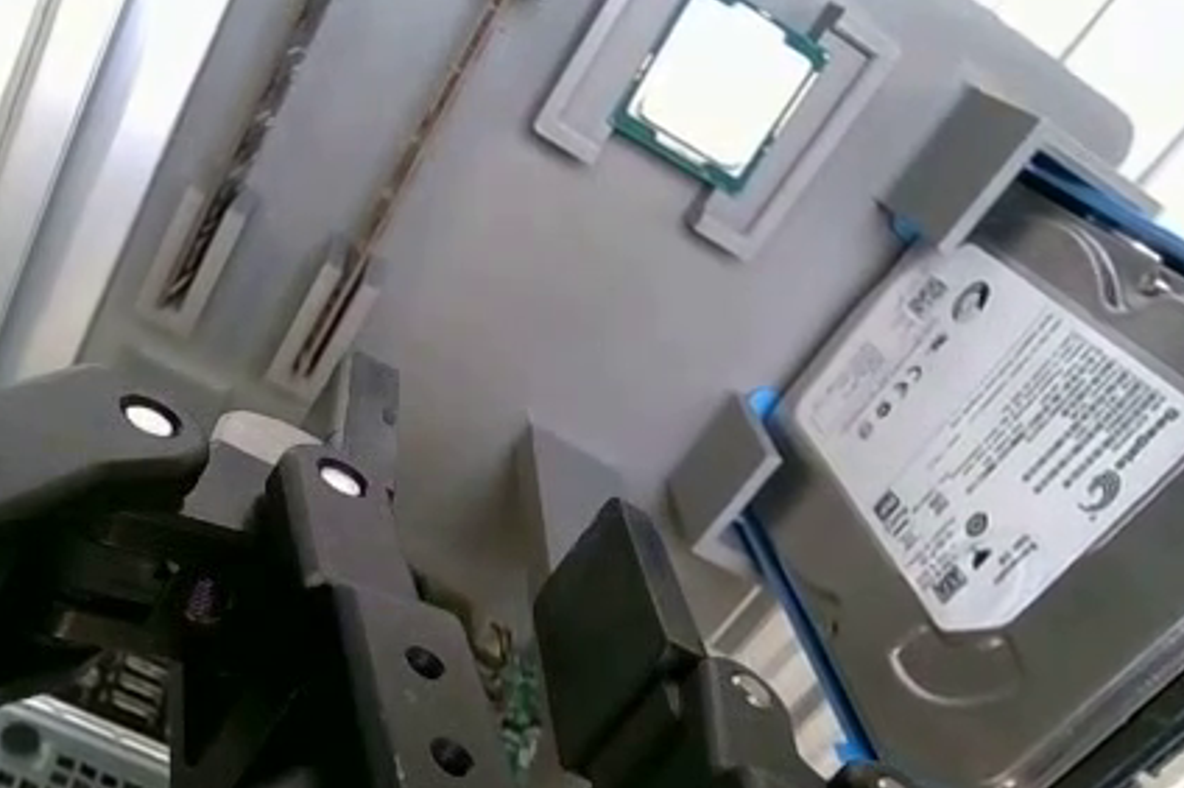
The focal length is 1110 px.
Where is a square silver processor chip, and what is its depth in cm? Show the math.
Location: (727, 74)
Endpoints: (656, 49), (780, 125)
Size in pixels = sqrt((780 - 656)**2 + (125 - 49)**2) = 145 px
Real size ~ 3.5 cm
Depth = focal length * real size / size in pixels = 1110 * 3.5 / 145 = 26.8 cm
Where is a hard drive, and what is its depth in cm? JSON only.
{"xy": [1054, 484], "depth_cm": 20.4}
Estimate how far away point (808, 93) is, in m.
0.256
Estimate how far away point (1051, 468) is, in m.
0.206
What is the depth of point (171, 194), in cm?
28.2
